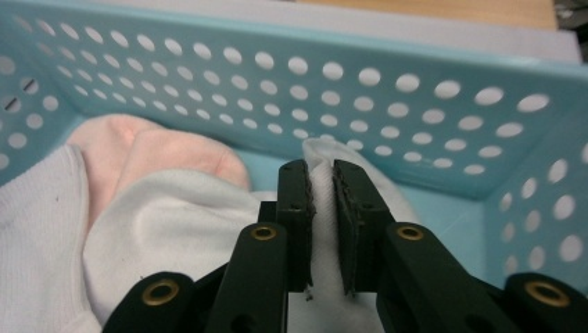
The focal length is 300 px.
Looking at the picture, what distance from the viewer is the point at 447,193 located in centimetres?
16.4

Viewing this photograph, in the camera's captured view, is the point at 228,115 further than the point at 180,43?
Yes

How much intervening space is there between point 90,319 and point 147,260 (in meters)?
0.029

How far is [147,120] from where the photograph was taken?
20.1 centimetres

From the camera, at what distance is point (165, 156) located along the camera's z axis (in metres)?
0.154

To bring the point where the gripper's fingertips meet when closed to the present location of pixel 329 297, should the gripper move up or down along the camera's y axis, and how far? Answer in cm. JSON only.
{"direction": "down", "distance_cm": 3.2}

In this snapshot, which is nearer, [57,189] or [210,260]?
[210,260]

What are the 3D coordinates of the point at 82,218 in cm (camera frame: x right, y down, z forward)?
(-10.2, 2.5, 14.6)

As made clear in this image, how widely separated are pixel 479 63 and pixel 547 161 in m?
0.051

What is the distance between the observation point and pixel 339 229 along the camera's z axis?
0.093m

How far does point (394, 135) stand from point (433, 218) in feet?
0.168

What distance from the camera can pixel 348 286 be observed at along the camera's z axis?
0.081m

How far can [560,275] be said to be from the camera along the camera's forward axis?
10.3cm

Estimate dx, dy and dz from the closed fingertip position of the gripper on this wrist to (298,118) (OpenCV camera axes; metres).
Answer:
(-0.006, -0.031, 0.042)

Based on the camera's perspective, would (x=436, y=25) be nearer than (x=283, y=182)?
No

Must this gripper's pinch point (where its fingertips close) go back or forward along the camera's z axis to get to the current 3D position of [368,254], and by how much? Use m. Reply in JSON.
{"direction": "back", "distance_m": 0.037}

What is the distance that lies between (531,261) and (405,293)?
94 mm

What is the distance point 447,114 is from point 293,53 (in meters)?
0.068

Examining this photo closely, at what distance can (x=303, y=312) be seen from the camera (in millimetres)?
90

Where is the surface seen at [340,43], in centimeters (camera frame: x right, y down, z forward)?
(1.8, -4.6, 11.3)

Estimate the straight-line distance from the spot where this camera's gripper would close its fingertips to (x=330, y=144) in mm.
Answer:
52

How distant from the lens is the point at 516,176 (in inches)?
5.30

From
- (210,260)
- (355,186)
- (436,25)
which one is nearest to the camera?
(355,186)

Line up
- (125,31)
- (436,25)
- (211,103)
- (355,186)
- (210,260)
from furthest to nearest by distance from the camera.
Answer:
(436,25) > (211,103) > (125,31) > (210,260) > (355,186)

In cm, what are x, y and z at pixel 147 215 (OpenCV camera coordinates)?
(-6.6, 2.2, 13.7)

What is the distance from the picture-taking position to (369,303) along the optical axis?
0.088 m
